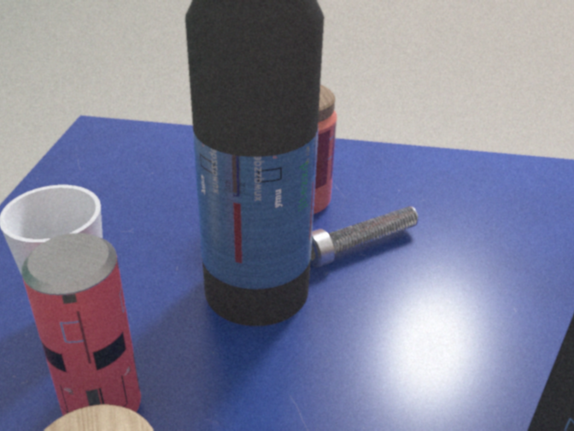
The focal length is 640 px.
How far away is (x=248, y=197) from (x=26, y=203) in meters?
0.165

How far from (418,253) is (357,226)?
0.203 ft

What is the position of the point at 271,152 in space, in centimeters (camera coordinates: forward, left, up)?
(41.5, 1.0, 4.1)

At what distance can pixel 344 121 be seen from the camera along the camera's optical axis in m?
2.427

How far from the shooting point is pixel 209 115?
408 millimetres

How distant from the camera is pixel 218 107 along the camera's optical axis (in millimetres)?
400

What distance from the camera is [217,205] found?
0.447 m

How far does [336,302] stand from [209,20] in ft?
0.844

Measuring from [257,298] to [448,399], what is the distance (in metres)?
0.155

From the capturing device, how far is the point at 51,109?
8.077ft

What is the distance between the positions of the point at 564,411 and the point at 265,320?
0.222 meters

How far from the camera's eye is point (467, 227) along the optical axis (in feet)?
2.030

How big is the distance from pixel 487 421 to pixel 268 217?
203 mm

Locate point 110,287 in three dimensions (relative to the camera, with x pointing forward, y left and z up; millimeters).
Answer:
(362, 101, -41)

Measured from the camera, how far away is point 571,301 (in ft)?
1.767

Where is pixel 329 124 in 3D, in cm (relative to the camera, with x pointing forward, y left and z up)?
(57.5, -3.8, 8.1)

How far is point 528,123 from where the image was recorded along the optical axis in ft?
8.018

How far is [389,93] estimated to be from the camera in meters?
2.634
